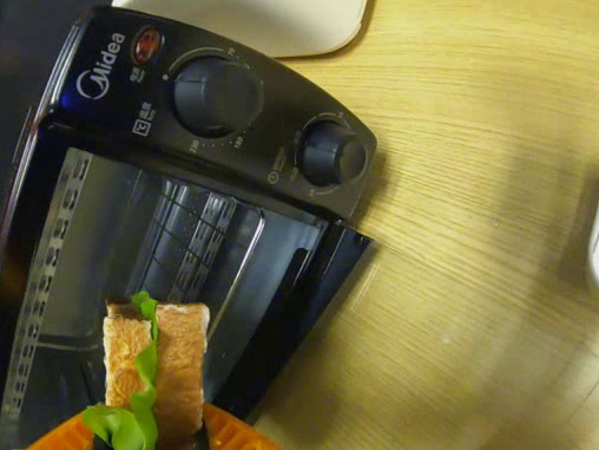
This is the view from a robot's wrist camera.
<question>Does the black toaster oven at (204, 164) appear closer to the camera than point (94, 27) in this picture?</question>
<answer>No.</answer>
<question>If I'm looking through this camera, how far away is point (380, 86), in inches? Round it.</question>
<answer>About 10 inches.</answer>
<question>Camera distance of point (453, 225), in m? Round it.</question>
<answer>About 0.20 meters.</answer>
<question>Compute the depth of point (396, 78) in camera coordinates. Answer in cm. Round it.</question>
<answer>About 25 centimeters.</answer>
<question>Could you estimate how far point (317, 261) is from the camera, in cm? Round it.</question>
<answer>About 21 centimeters.</answer>
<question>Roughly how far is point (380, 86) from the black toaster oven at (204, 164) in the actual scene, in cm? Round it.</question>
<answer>About 18 centimeters.</answer>
